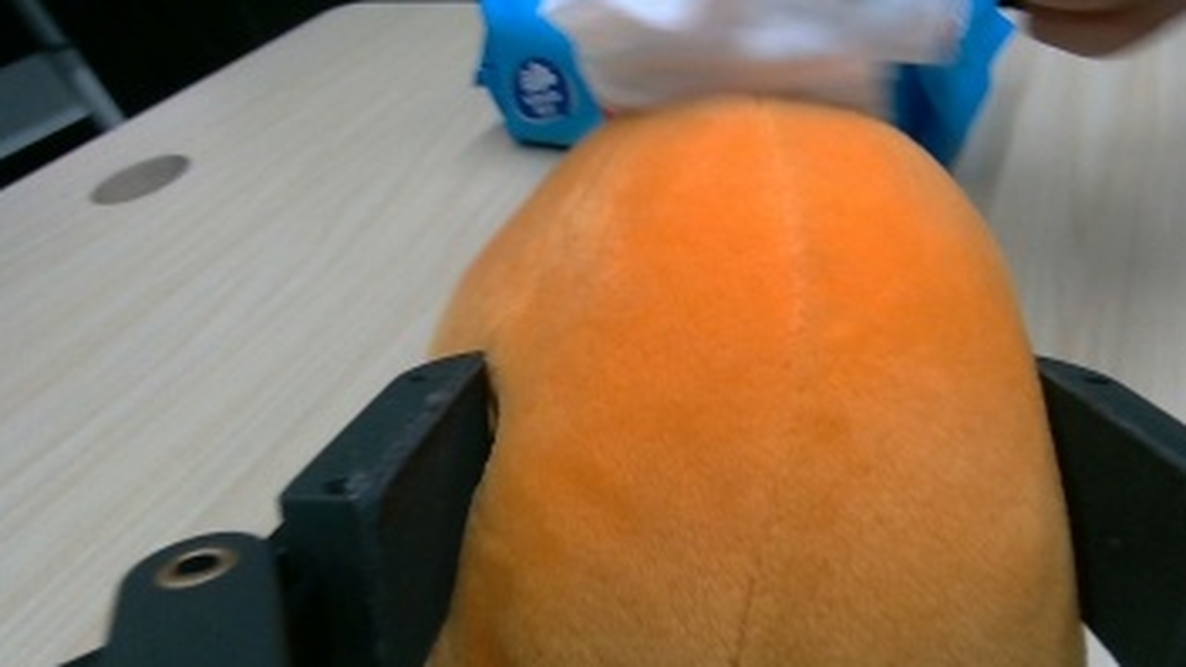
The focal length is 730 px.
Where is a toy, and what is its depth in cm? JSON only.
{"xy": [759, 436], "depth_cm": 6.8}
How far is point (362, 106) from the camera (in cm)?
41.3
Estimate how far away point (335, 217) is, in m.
0.327
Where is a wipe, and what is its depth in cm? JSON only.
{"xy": [759, 25], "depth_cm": 11.4}
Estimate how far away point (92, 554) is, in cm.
20.9
